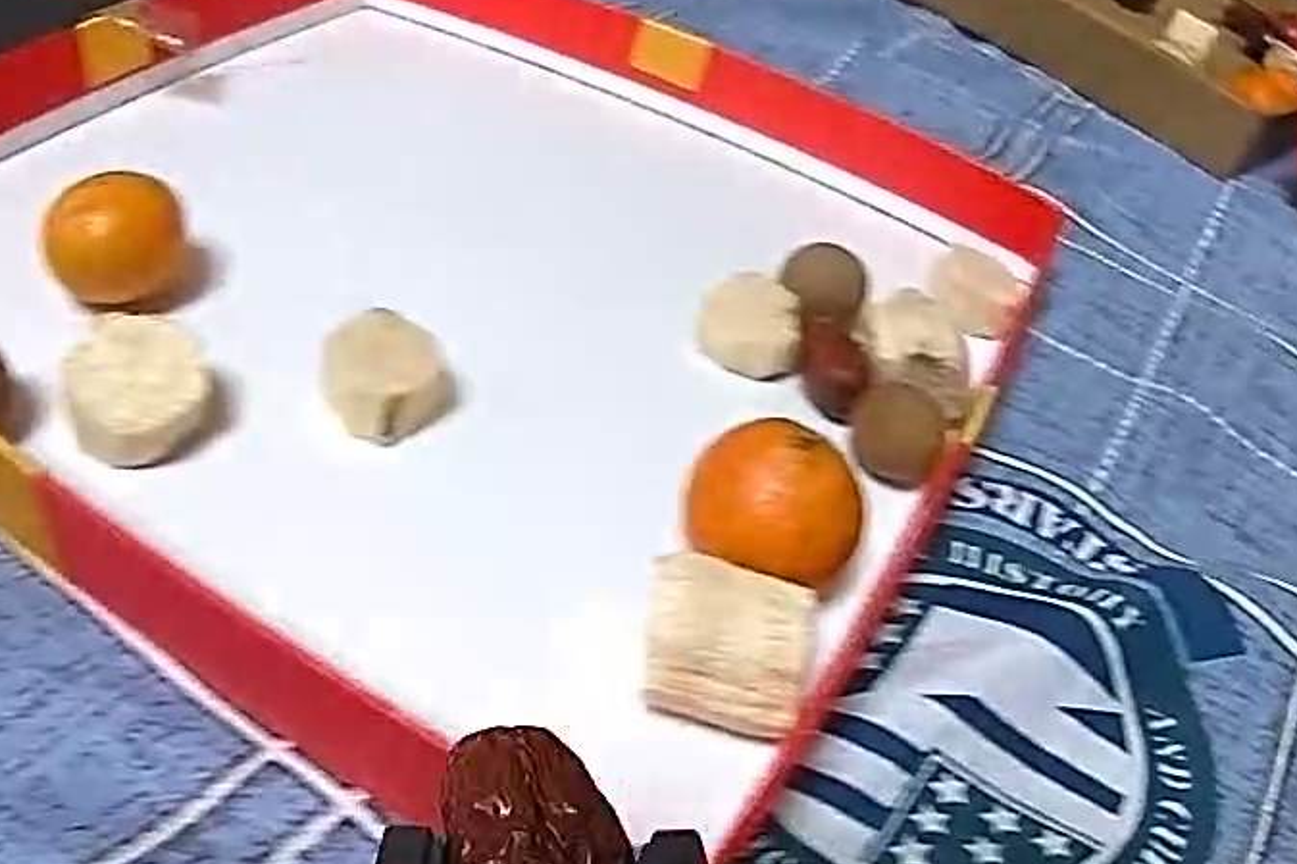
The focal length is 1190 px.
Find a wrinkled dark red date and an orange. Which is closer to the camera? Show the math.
Wrinkled dark red date: at (534, 847), depth ≈ 11.7 cm
Orange: at (770, 491), depth ≈ 20.9 cm
Compare the depths: 11.7 < 20.9
Closer to the camera: wrinkled dark red date
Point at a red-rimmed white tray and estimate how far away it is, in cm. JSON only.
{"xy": [482, 152], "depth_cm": 33.1}
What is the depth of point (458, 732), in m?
0.197
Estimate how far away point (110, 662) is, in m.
0.197
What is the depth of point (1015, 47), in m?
0.481
